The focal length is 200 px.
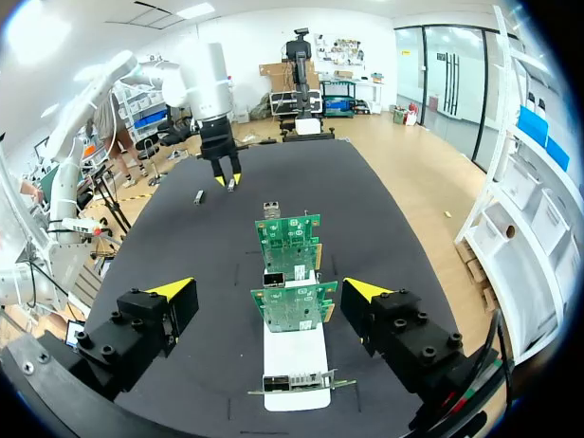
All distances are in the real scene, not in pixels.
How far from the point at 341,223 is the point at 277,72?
10.424 feet

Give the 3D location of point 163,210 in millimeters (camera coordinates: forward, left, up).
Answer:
(467, 349, 20)

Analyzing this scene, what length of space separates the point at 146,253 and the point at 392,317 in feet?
1.538

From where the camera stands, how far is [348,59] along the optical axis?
9.464 feet

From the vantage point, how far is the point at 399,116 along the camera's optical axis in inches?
118.92

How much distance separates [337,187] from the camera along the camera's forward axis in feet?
1.570

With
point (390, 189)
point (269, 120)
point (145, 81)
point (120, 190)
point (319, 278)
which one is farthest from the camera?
point (269, 120)

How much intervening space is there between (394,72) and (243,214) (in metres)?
4.679

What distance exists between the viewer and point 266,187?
0.502 meters

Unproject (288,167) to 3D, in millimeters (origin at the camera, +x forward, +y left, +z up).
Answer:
(567, 9, 149)

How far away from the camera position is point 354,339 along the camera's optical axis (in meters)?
0.226

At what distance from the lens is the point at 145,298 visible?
0.060 metres

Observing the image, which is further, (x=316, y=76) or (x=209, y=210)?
(x=316, y=76)

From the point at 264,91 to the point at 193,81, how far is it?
136.24 inches

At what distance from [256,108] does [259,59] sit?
963mm

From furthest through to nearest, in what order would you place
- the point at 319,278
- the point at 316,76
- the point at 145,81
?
1. the point at 316,76
2. the point at 145,81
3. the point at 319,278

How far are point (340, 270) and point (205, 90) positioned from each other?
42.6cm

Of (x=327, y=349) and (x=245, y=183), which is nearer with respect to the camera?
(x=327, y=349)

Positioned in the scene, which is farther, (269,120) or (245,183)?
(269,120)

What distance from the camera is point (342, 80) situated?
10.245 ft

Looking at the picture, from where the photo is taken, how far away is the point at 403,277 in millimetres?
286

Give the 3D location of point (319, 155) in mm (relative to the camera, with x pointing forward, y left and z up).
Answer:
(612, -88, 202)

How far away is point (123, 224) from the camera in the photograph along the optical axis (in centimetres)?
130.7
